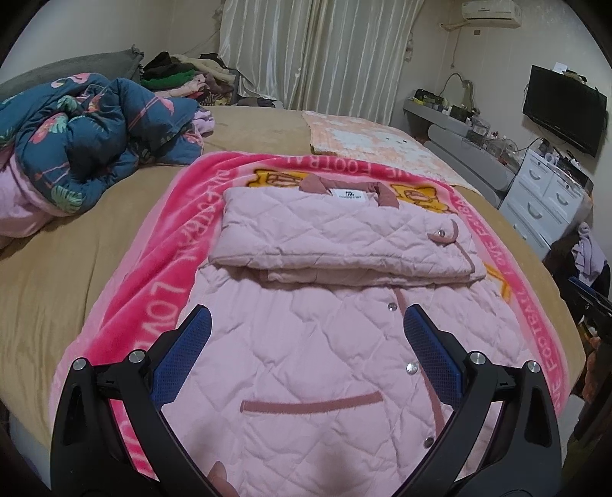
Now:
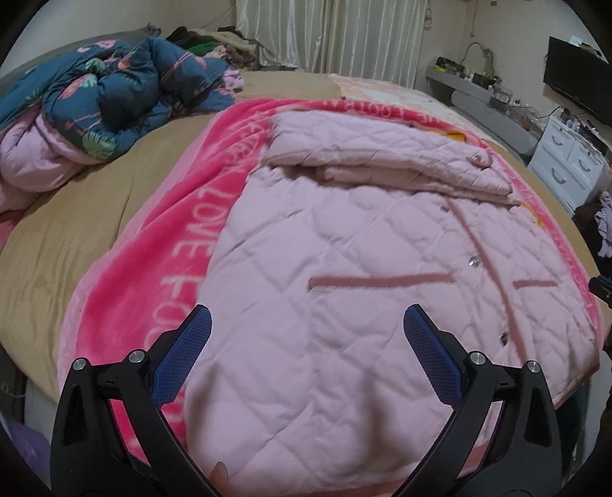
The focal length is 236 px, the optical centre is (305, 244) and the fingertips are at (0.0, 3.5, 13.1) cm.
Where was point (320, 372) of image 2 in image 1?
[249, 473]
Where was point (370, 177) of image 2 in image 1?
[315, 278]
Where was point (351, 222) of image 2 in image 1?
[287, 338]
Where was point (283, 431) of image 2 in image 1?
out of view
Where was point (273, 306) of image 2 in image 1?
[212, 423]
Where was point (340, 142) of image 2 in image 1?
[286, 240]
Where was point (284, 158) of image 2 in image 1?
[228, 260]
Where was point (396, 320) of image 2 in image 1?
[313, 443]
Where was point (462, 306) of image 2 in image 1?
[382, 424]
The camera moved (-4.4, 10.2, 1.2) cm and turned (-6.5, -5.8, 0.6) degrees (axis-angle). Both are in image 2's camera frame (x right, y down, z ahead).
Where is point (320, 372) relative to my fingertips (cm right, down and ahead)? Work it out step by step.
In image 1: (249, 473)
Lens distortion: too large to triangulate
Depth by eye: about 14.1 cm
Right of the camera: about 1.0 cm
Down from the camera: about 8.6 cm
Offset = (right, down, depth) - fingertips = (1.0, 8.6, 14.1) - (0.0, 3.5, 13.1) = (1.0, 5.1, 1.0) cm
Is that point where the fingertips would close? no
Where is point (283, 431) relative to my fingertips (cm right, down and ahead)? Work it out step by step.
In image 1: out of view, so can't triangulate
Depth by eye: about 11.2 cm
Right of the camera: about -1.4 cm
Down from the camera: about 11.7 cm
Offset = (right, down, depth) - fingertips = (-1.4, 11.7, 11.2) - (0.0, 3.5, 13.1) = (-1.4, 8.2, -1.9) cm
Is that point where the fingertips would close? no
